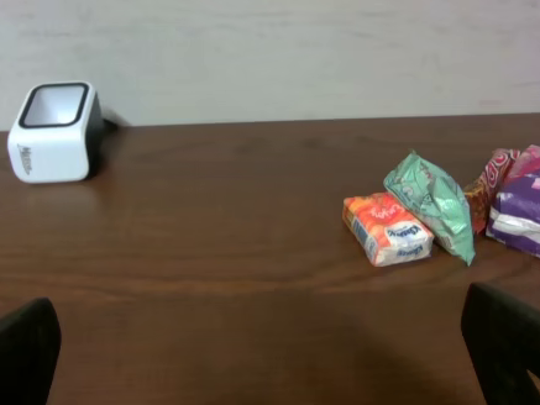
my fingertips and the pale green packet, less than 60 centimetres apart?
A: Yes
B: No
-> A: Yes
